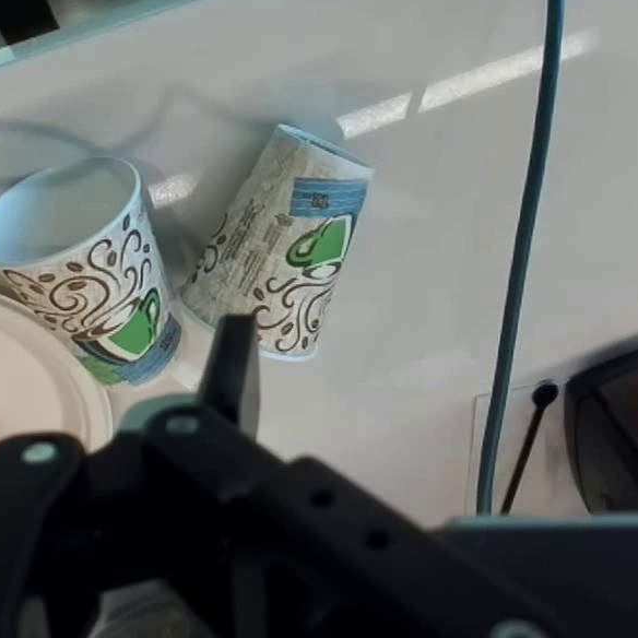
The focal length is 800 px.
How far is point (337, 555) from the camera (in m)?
0.083
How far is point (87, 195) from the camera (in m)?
0.413
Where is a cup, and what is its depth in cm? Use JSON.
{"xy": [62, 235], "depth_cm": 39.1}
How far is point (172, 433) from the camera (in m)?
0.113
